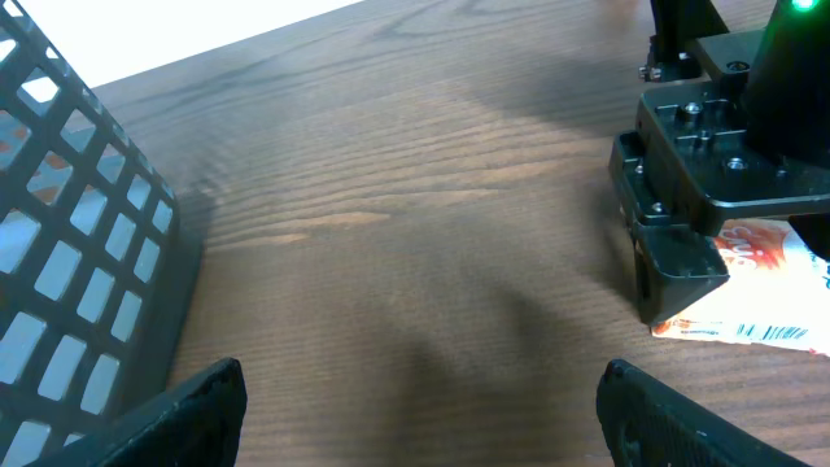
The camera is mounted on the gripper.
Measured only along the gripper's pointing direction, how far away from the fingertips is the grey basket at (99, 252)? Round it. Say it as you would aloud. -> eleven centimetres
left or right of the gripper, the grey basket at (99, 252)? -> left
